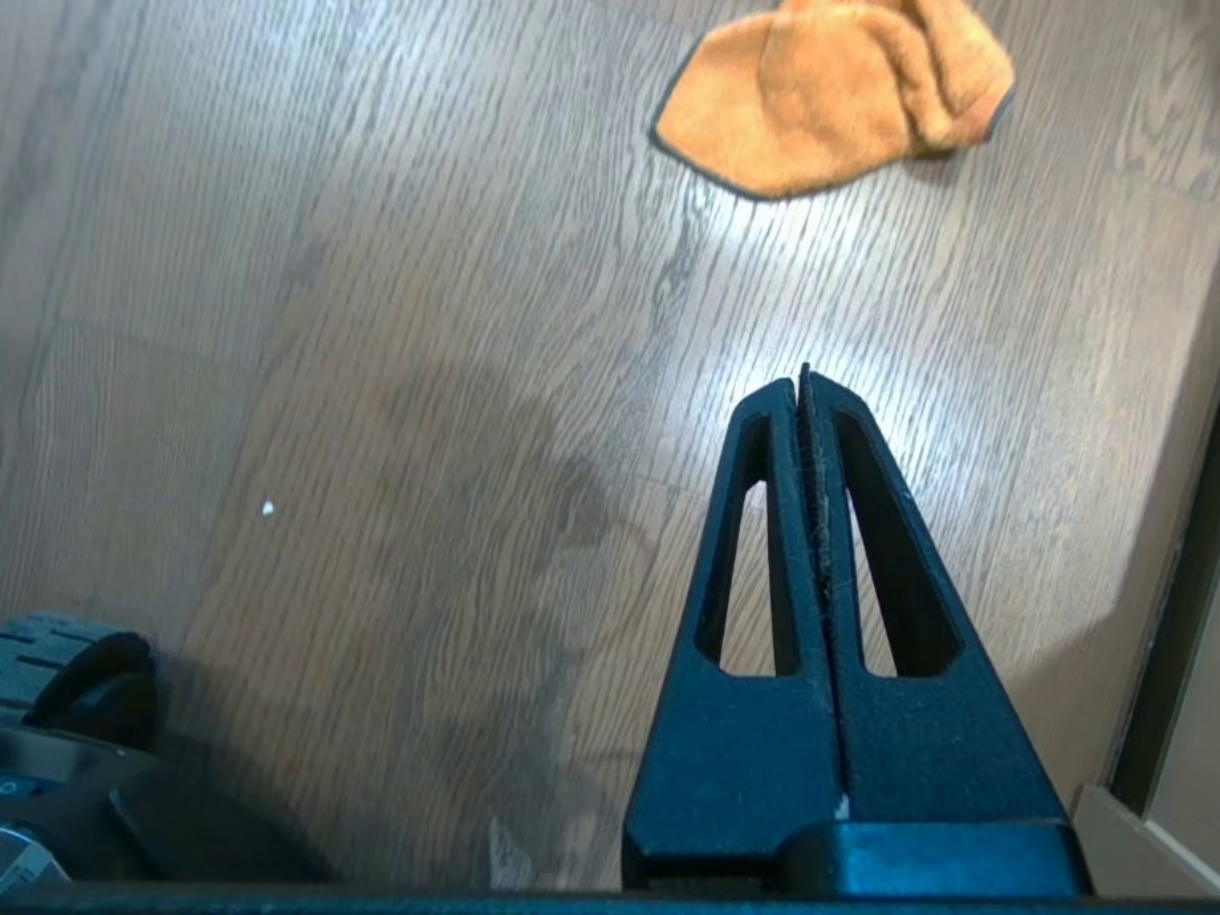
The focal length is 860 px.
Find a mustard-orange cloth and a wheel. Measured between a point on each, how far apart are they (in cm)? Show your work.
Mustard-orange cloth: at (853, 81), depth: about 54.9 cm
Wheel: at (57, 674), depth: about 43.9 cm
Gap across the image: about 55.6 cm
Depth gap = 54.9 - 43.9 = 11.0 cm
Straight-line distance = sqrt(gap across the image^2 + depth gap^2) = sqrt(55.6^2 + 11.0^2) = 56.7 cm
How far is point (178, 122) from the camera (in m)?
0.543
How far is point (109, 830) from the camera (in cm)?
33.2
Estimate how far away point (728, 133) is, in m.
0.565
